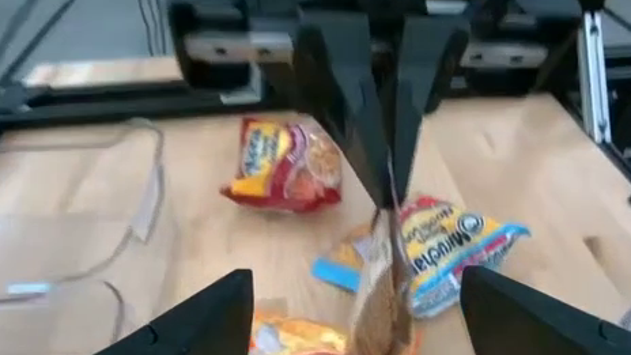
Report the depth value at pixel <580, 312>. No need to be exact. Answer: About 8 cm.
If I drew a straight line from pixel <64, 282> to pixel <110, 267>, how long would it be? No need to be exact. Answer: About 4 cm.
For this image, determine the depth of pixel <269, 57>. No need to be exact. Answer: About 21 cm.
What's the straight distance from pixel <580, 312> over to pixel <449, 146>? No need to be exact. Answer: About 46 cm.
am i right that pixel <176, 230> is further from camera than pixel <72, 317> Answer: Yes.
